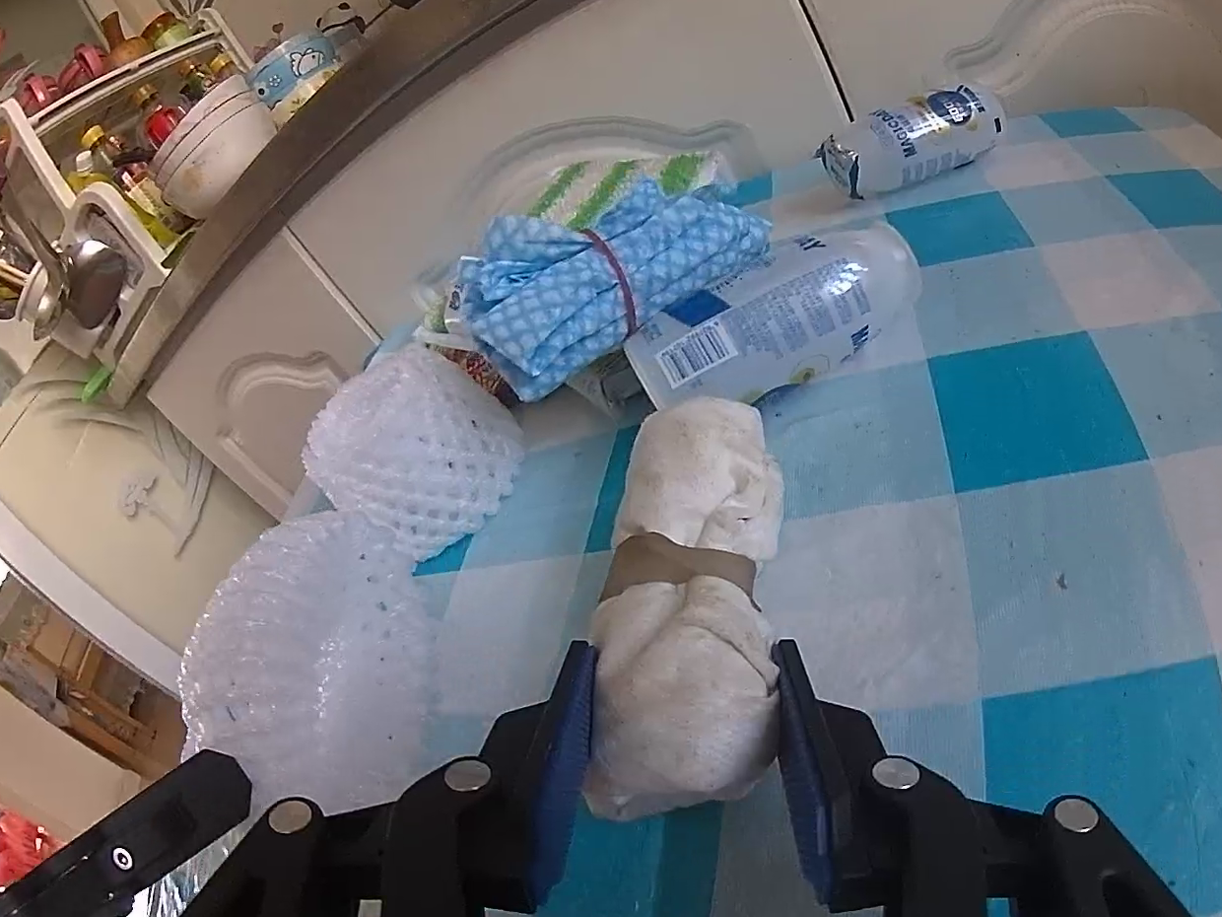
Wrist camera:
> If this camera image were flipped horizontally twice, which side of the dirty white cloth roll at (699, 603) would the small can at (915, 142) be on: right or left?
Right.
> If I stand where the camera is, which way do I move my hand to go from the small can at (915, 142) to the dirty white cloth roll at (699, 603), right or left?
Left.
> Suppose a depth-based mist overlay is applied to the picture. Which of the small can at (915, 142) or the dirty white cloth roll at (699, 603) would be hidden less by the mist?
The dirty white cloth roll.
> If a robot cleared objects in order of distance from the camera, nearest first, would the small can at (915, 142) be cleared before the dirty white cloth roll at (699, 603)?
No.
